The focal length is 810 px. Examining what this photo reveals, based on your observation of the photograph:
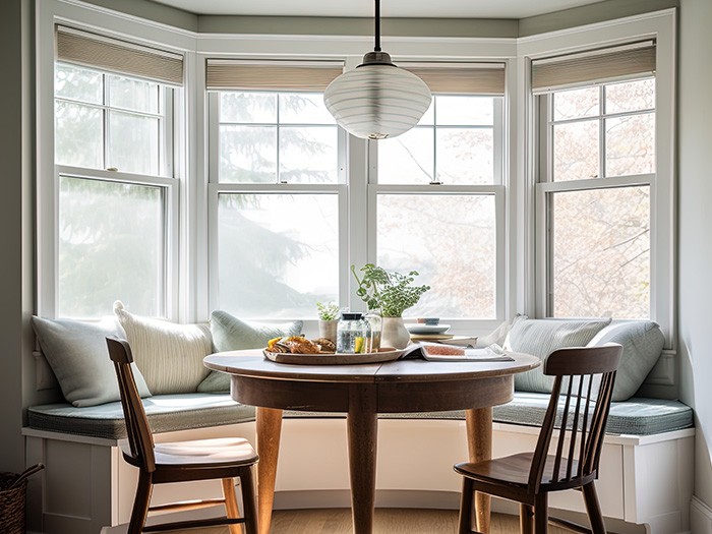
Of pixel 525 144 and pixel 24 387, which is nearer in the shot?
pixel 24 387

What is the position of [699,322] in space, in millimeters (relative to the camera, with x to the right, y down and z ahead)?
(1536, 250, 3613)

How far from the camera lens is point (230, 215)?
452 cm

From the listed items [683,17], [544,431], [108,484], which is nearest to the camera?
[544,431]

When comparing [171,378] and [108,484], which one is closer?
[108,484]

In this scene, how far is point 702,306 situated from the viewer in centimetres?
356

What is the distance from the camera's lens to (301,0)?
13.9 ft

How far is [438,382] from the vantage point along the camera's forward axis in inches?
102

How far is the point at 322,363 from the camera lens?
9.11 ft

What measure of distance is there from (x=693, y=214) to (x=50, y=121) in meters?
3.00

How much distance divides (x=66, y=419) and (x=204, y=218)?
146 centimetres

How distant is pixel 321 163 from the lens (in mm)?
4551

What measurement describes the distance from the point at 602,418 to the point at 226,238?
2505mm

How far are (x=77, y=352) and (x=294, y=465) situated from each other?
1163mm

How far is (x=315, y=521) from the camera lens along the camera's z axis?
382 centimetres

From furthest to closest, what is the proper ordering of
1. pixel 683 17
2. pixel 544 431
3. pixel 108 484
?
pixel 683 17 → pixel 108 484 → pixel 544 431

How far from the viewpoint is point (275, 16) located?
447cm

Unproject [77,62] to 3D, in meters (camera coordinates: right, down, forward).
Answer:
(-1.36, -1.00, 3.94)

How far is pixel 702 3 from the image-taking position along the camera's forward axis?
361 centimetres

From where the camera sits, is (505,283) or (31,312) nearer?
(31,312)

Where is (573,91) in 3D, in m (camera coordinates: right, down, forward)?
(1.18, -0.96, 4.41)

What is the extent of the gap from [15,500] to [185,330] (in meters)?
1.21

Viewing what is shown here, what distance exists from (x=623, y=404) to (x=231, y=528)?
5.96 ft
